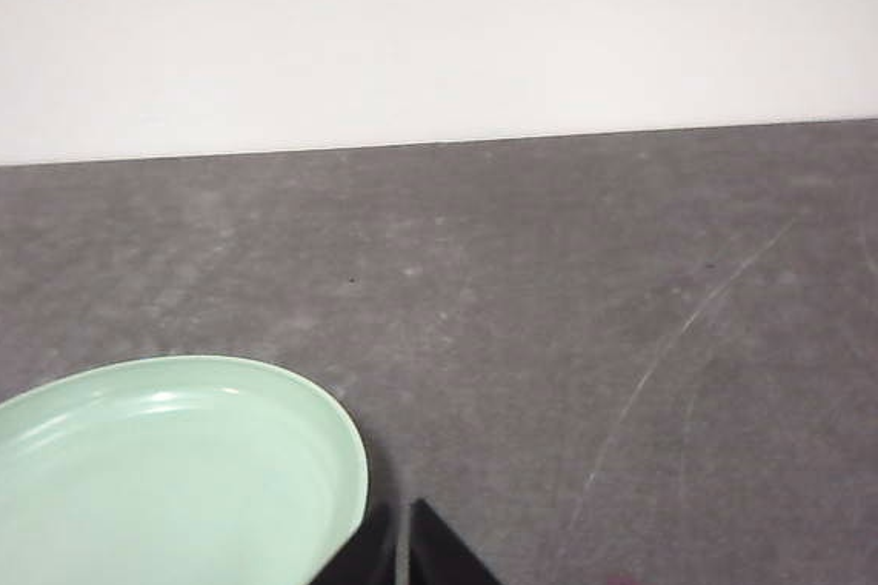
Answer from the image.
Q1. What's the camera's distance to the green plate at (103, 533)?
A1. Looks like 28.4 centimeters.

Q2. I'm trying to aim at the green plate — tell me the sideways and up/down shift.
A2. I'd say 12.1 centimeters to the left and 9.7 centimeters down.

